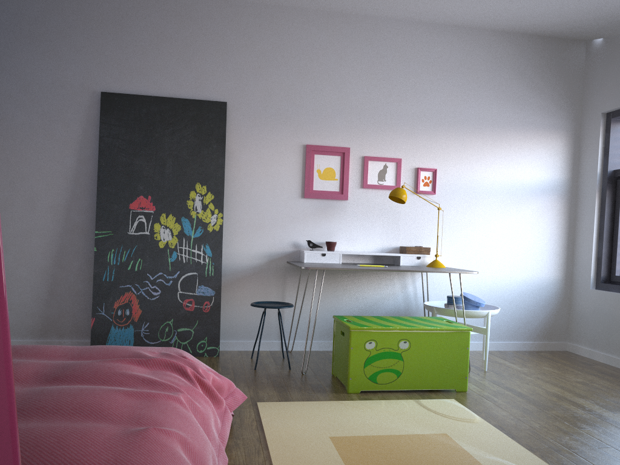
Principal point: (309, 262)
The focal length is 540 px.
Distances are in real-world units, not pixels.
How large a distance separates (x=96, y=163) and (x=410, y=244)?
2651mm

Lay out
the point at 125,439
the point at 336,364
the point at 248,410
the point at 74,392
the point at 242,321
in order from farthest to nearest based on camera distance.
1. the point at 242,321
2. the point at 336,364
3. the point at 248,410
4. the point at 74,392
5. the point at 125,439

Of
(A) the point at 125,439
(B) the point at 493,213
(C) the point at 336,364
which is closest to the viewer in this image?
(A) the point at 125,439

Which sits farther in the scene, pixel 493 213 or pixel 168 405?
pixel 493 213

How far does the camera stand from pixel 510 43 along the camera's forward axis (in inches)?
186

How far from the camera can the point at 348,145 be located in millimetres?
4509

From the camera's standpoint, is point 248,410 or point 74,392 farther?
point 248,410

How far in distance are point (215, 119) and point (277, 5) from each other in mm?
1067

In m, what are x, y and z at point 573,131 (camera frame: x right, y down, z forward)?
(2.40, -1.18, 4.87)

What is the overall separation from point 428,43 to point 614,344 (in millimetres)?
2955

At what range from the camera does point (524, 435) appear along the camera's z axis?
2.72 metres

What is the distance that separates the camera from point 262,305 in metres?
3.96

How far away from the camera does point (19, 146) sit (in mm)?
4063

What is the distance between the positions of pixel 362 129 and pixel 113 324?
8.37ft

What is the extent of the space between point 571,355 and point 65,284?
14.2ft

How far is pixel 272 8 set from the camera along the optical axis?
4340 mm

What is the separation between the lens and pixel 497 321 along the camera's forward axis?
4.84 metres

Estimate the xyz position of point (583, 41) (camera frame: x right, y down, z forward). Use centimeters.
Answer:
(247, -199, 484)

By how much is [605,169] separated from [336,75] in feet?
8.05

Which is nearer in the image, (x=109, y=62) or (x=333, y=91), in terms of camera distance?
(x=109, y=62)

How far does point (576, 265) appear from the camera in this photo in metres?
4.89

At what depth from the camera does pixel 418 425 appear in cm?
277

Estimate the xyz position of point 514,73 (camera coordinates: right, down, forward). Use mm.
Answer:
(1813, -1667, 4743)
